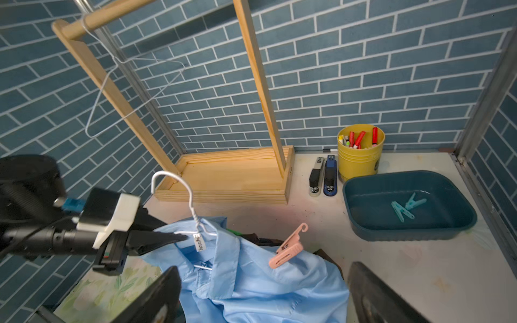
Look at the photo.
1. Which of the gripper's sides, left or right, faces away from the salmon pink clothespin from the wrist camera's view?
left
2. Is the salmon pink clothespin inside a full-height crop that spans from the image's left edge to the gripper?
no
